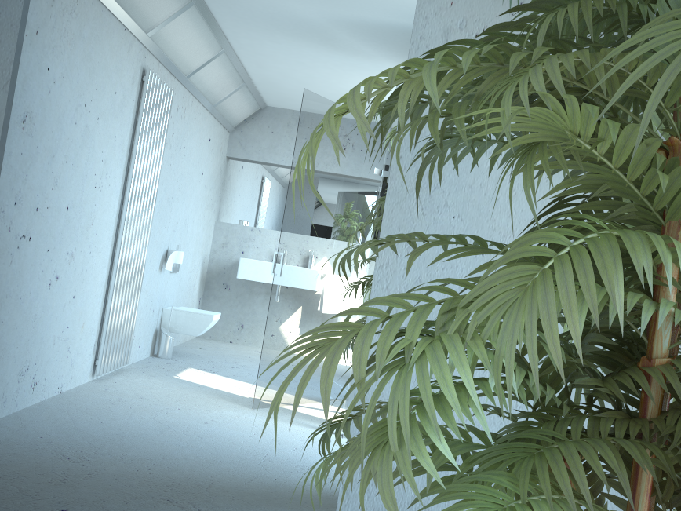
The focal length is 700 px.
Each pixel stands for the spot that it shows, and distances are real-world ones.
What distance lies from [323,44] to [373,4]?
180mm

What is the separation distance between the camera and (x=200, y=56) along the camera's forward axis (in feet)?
6.48

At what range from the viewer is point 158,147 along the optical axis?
1974mm

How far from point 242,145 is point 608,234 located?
55.1 inches

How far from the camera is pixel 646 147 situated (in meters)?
0.72

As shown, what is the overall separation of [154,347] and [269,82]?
813mm

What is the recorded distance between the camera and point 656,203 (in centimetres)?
79

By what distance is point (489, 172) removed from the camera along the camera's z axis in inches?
45.5

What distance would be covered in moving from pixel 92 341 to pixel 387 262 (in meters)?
0.86

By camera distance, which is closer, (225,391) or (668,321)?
(668,321)

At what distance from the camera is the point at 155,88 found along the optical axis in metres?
1.98

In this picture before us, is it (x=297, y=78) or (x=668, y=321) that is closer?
(x=668, y=321)

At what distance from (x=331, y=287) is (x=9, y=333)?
0.92 m

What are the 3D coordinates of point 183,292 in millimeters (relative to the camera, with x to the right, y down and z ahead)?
(-440, 104, 1965)

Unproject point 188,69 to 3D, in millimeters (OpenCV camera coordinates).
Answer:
(-430, -527, 1976)

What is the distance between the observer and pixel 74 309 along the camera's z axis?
6.47 ft

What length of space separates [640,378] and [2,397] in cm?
177

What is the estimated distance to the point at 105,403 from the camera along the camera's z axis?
1.97 meters

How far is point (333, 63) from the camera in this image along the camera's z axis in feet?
6.43

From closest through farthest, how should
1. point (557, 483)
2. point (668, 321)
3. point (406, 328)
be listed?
point (406, 328)
point (557, 483)
point (668, 321)

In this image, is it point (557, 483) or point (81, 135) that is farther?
point (81, 135)

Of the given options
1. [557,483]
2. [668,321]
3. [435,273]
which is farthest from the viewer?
[435,273]

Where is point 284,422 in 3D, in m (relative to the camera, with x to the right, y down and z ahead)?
(-0.16, 0.47, 1.95)
